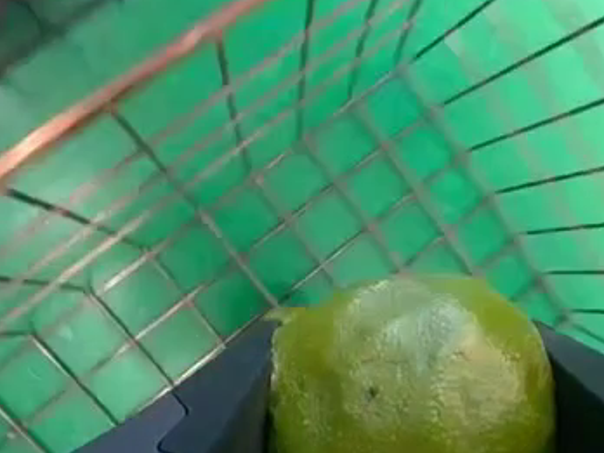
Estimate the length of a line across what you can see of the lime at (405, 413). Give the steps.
Real size: about 4.2 cm
Endpoints: (271, 413), (552, 413)
Apparent size = 552 - 271 = 281 px
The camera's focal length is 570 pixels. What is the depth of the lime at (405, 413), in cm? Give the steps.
Depth = focal length * real size / apparent size = 570 * 4.2 / 281 = 8.5 cm
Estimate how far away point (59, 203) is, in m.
0.237
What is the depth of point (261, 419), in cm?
8.1
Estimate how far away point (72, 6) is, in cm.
23.2
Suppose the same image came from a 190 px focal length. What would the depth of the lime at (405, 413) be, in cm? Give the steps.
Depth = focal length * real size / apparent size = 190 * 4.2 / 281 = 2.8 cm
